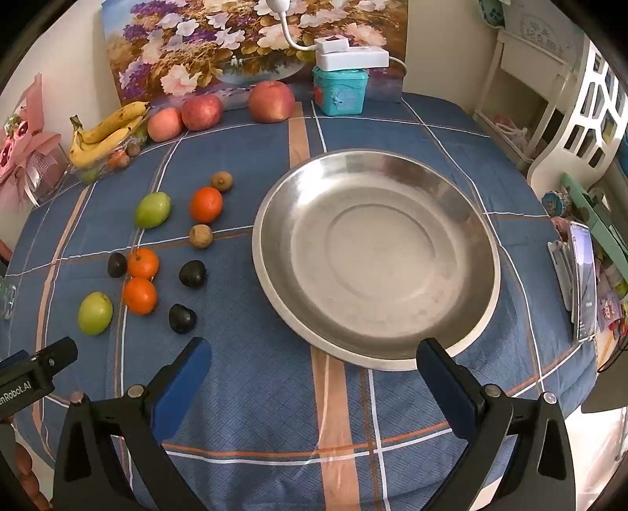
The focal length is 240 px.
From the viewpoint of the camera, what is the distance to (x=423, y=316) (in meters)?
0.189

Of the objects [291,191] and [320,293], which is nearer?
[320,293]

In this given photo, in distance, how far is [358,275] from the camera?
209 millimetres

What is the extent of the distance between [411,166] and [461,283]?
140mm

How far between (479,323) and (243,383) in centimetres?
19.0

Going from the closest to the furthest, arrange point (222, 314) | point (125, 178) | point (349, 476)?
point (349, 476), point (222, 314), point (125, 178)

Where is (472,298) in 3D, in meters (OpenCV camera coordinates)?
(0.144, 0.026, 0.182)

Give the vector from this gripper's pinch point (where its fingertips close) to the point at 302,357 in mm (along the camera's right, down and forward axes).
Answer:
(-9, 31, 47)

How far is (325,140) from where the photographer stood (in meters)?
0.291

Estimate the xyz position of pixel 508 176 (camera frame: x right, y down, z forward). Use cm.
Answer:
(33.5, -16.0, 28.8)

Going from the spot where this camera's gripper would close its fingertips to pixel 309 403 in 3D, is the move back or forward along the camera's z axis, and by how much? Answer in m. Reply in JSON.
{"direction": "forward", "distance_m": 0.030}

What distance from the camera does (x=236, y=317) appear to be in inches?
7.54

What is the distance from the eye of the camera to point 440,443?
135mm

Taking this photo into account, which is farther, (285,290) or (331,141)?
(331,141)

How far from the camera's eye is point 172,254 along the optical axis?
0.726 feet

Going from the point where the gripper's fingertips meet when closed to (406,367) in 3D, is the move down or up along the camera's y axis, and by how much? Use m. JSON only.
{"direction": "down", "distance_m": 0.028}

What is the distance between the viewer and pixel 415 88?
0.409 m

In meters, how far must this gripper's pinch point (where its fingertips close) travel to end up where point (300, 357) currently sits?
0.057

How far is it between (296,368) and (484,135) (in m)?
0.541

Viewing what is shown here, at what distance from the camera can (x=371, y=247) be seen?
223 mm

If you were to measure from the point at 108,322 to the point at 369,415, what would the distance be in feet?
0.855

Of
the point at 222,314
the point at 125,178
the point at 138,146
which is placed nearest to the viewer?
the point at 222,314

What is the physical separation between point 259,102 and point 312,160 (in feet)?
0.550

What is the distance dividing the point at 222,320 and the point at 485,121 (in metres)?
0.675

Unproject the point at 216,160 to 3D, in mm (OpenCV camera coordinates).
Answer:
(-131, -147, 284)

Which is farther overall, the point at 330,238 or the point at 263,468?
the point at 330,238

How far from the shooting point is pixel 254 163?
274mm
